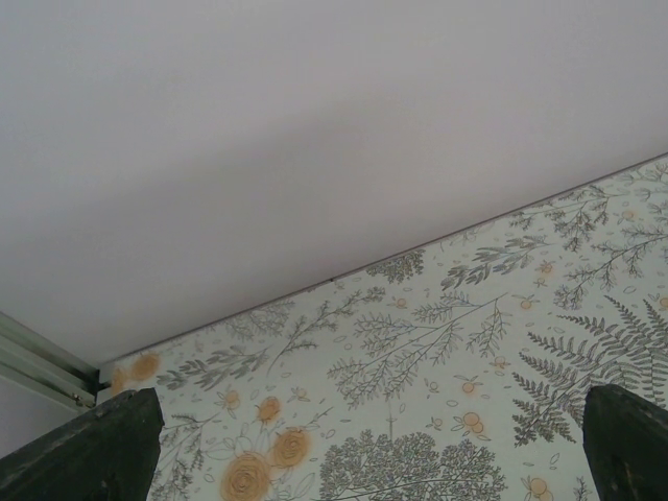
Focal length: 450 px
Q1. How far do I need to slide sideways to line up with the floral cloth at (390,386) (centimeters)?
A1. 1.9 cm to the right.

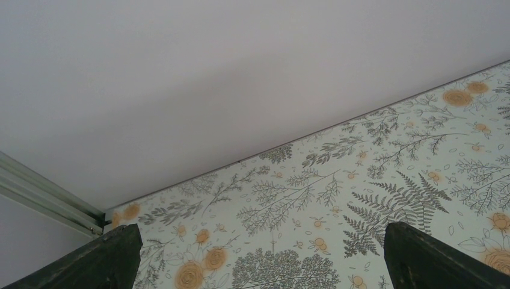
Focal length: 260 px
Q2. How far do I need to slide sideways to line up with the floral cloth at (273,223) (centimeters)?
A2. 1.9 cm to the right.

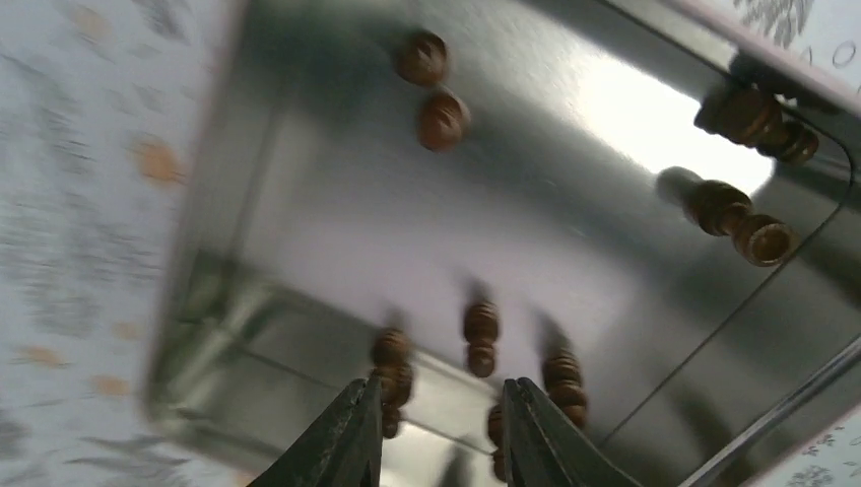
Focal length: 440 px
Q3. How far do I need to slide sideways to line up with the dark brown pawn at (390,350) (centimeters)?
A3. 2.0 cm to the left.

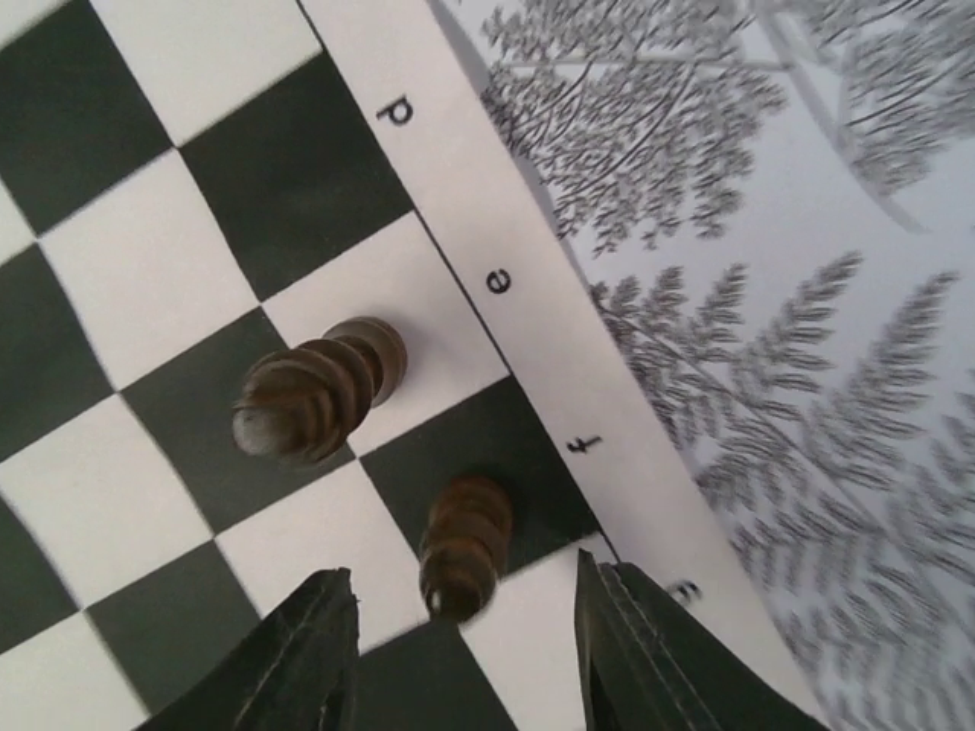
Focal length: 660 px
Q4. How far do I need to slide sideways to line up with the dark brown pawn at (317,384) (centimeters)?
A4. 2.2 cm to the left.

